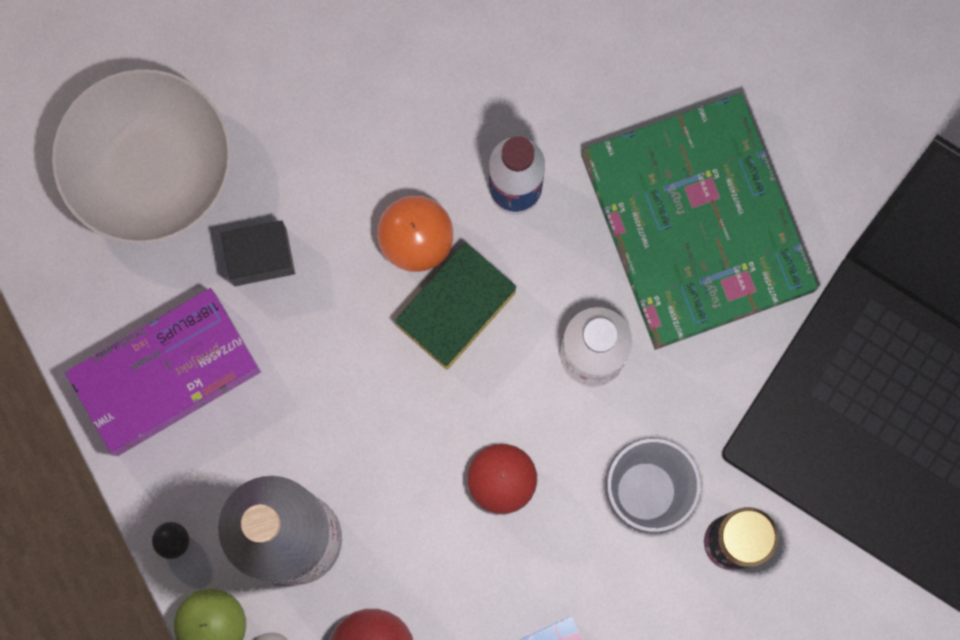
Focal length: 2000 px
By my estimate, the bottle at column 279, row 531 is 1.62 metres from the camera.
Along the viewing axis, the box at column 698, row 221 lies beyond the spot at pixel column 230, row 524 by 0.27 metres.
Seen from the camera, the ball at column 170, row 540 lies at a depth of 1.87 metres.
